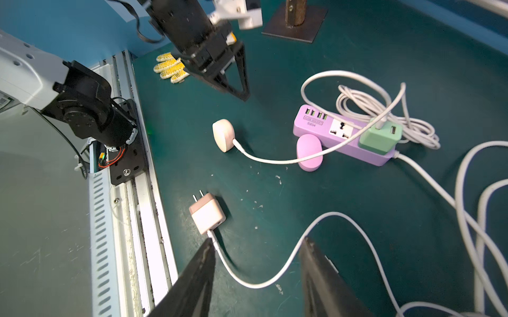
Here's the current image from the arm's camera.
Question: Estimate depth: the green adapter. Answer in a sentence.
Answer: I'd estimate 25.1 cm.

Question: Estimate depth: the purple power strip. Answer in a sentence.
Answer: I'd estimate 30.3 cm.

Question: Estimate depth: the pink wall plug. Answer in a sentence.
Answer: I'd estimate 27.7 cm.

Question: Estimate depth: the purple oval case. Answer in a sentence.
Answer: I'd estimate 30.2 cm.

